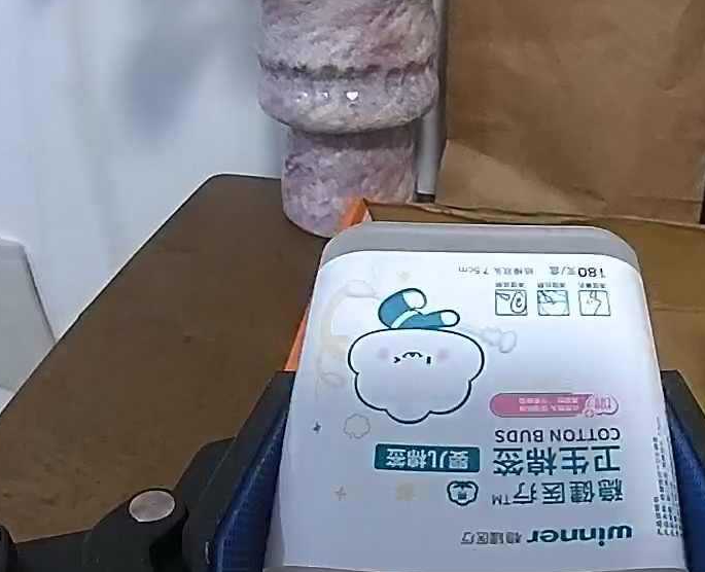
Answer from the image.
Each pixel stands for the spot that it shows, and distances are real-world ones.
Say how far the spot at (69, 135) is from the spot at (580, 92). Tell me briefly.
Roughly 21.0 inches in a straight line.
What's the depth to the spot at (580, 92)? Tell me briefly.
It's roughly 15.8 inches from the lens.
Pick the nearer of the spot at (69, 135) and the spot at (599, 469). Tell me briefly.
Going with the spot at (599, 469).
